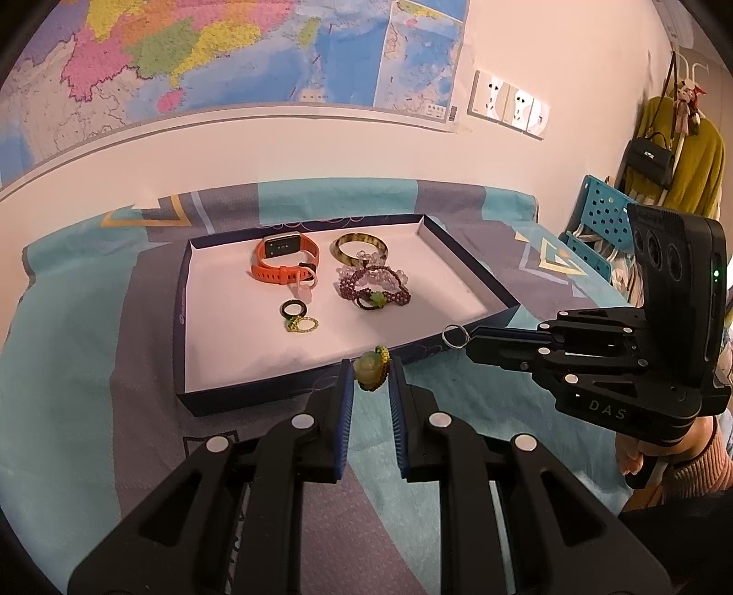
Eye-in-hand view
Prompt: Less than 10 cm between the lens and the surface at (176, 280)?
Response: no

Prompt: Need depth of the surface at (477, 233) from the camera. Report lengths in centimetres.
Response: approximately 41.0 cm

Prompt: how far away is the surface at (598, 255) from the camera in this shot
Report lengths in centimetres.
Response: approximately 66.6 cm

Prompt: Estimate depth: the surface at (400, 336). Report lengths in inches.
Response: approximately 9.3 in

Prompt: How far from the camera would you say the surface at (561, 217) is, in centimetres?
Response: approximately 71.7 cm

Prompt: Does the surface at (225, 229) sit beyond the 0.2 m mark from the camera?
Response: yes

